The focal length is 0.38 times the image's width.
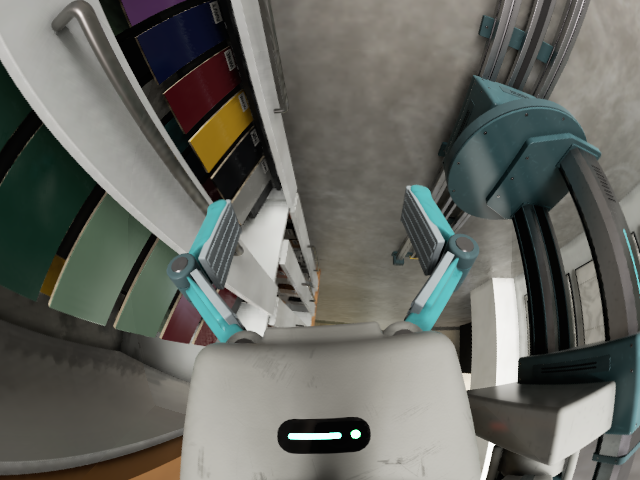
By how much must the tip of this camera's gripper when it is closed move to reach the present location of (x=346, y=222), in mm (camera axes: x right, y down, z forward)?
(138, -73, 1122)

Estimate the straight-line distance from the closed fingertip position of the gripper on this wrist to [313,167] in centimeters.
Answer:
82.2

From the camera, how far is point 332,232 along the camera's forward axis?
1.374 meters

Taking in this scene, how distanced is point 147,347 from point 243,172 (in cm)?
66.7

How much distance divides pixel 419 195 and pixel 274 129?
20.34 inches

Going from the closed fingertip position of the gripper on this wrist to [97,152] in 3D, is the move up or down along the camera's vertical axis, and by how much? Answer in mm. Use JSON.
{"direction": "up", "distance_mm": 49}

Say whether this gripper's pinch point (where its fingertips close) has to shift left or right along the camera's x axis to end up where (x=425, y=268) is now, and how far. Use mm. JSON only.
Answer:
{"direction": "right", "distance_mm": 50}

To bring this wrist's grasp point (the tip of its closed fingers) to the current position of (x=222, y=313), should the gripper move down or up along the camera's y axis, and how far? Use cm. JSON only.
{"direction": "down", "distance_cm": 4.3}

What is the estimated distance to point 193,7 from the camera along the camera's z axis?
24.9cm

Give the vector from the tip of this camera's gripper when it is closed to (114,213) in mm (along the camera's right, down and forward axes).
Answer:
(-251, -15, 89)

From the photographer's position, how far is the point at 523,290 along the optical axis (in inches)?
61.11

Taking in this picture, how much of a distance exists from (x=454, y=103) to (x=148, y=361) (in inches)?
49.66

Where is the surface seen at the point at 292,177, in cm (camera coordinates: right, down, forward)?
(-9.0, -20.4, 77.6)

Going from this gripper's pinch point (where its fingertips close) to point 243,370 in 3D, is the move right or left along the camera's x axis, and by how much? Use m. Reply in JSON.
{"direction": "left", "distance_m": 0.017}

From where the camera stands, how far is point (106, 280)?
0.756 feet

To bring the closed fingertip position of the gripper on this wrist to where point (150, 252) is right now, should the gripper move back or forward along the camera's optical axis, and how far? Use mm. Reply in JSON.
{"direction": "forward", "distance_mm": 169}

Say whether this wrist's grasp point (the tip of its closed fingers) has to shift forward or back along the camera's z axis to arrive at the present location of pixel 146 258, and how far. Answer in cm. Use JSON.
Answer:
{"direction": "forward", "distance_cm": 16.5}

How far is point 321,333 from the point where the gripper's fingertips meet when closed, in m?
0.085

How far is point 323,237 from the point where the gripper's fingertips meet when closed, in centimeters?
130.8

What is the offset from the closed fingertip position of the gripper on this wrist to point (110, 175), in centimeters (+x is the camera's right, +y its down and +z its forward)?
(-16.9, -3.4, 0.6)
